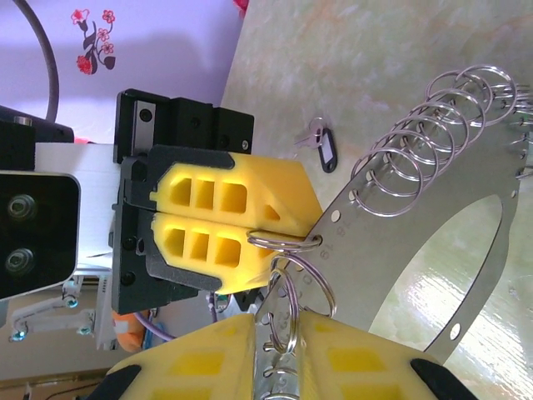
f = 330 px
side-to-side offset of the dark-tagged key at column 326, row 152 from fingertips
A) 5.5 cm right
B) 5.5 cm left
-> A
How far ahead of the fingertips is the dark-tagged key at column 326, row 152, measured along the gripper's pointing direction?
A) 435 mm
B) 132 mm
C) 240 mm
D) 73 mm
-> C
